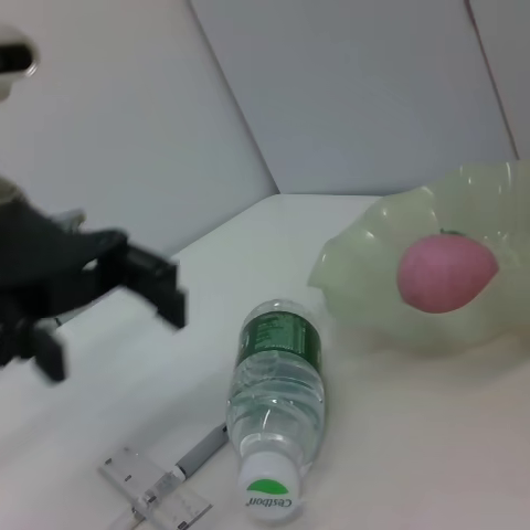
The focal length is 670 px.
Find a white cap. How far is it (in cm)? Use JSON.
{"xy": [269, 479], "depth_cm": 34.1}
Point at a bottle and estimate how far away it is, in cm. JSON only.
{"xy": [277, 394], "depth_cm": 38.6}
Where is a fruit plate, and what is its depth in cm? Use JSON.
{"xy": [488, 203], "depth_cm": 53.7}
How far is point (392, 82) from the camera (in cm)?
66.1
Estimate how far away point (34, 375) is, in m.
0.742
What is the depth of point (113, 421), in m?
0.561
